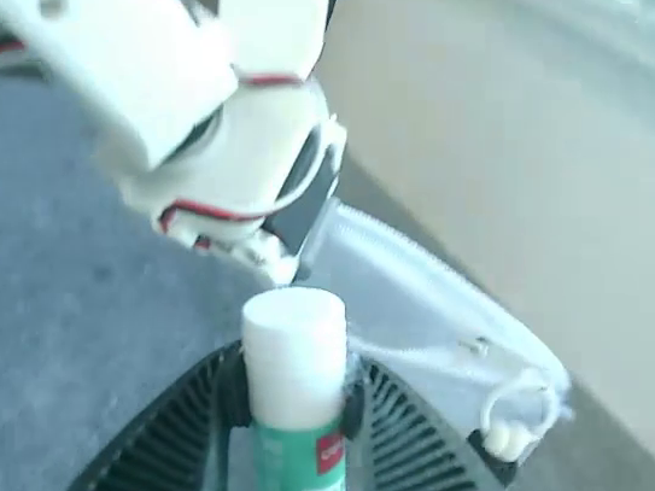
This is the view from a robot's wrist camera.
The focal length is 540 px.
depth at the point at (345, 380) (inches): 4.5
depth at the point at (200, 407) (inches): 4.0
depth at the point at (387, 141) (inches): 25.6
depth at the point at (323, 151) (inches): 6.0
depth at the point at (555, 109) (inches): 19.1
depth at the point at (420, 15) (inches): 23.1
